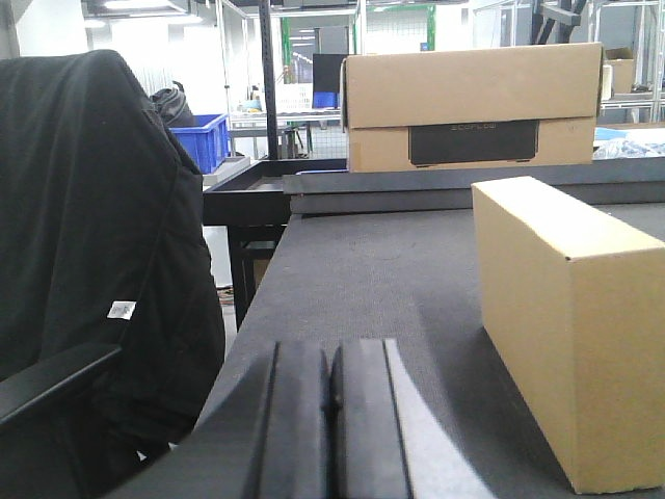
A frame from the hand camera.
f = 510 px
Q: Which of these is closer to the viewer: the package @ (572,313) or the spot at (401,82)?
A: the package @ (572,313)
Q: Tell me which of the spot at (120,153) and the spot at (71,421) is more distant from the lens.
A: the spot at (120,153)
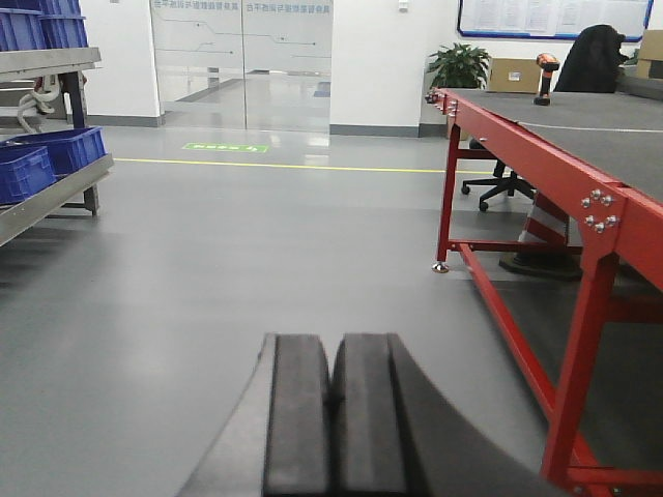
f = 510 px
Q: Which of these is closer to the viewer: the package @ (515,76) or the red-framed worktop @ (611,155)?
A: the red-framed worktop
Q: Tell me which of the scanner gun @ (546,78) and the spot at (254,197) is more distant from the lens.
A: the spot at (254,197)
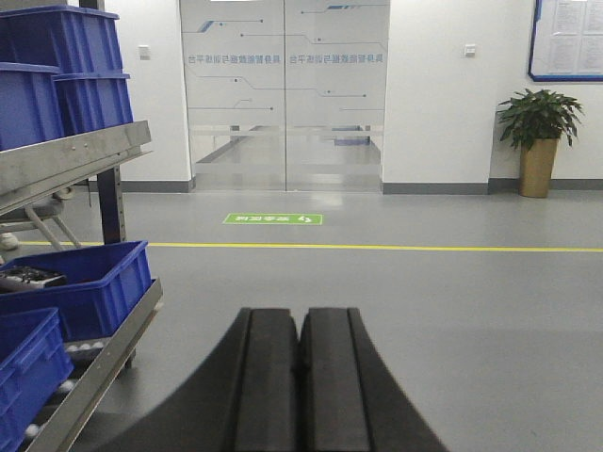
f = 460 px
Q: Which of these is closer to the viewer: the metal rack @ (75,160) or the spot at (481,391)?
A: the metal rack @ (75,160)
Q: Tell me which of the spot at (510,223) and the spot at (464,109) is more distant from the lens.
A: the spot at (464,109)
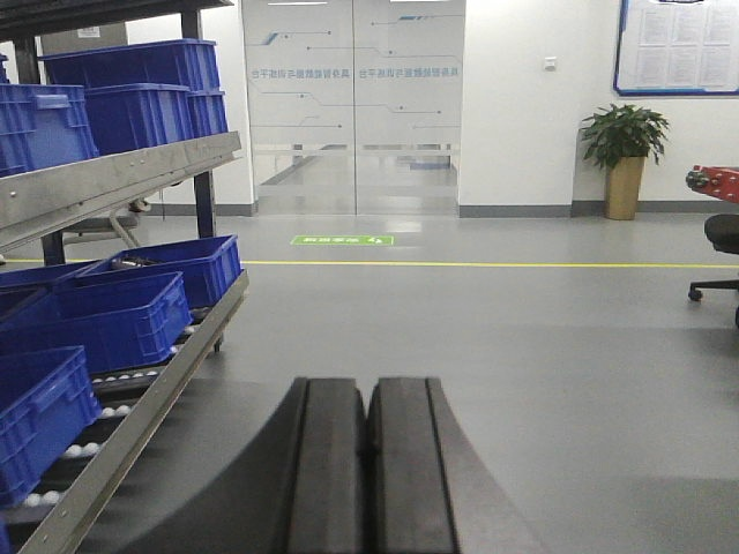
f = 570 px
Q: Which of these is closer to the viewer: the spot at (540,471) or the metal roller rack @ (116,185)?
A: the metal roller rack @ (116,185)
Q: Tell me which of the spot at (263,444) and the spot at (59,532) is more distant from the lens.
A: the spot at (59,532)
